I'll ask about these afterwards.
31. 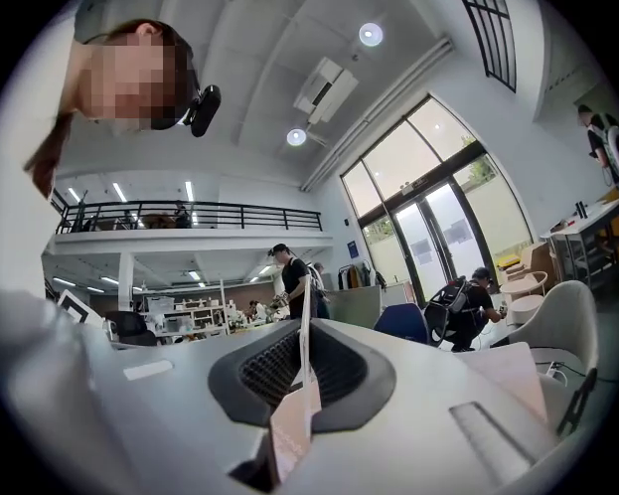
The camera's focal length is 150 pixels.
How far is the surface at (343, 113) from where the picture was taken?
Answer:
3.57 m
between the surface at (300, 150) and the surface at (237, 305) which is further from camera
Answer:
The surface at (237, 305)
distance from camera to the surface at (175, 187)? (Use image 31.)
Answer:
4.21 m
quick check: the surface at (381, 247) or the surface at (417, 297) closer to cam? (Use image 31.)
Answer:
The surface at (417, 297)
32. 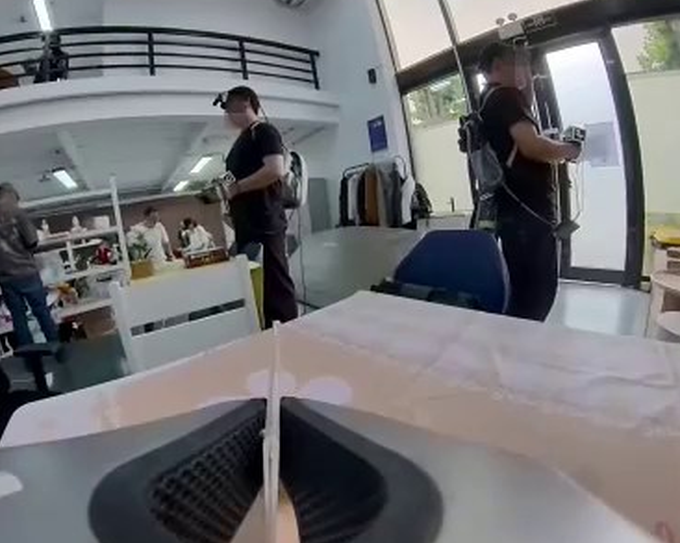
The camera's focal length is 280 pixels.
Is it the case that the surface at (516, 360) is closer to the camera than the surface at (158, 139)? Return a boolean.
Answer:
True
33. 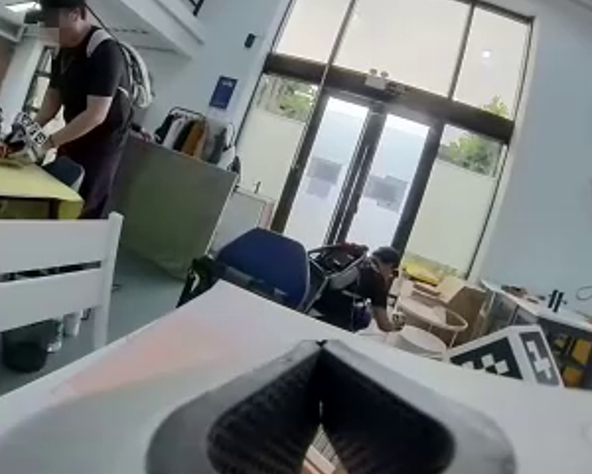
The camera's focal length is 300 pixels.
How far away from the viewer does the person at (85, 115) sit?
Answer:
1.19 m
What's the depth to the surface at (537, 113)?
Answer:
2.83 m
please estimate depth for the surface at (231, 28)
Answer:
3.63 m
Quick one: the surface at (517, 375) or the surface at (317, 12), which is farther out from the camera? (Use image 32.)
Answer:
The surface at (317, 12)
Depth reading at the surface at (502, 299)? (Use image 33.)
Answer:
2.43 m
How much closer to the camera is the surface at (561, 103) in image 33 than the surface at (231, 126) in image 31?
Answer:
0.88 m
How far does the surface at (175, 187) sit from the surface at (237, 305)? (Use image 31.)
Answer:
5.75 m
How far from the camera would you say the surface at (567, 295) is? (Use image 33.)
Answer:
2.95 m
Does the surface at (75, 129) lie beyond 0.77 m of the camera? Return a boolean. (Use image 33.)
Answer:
True
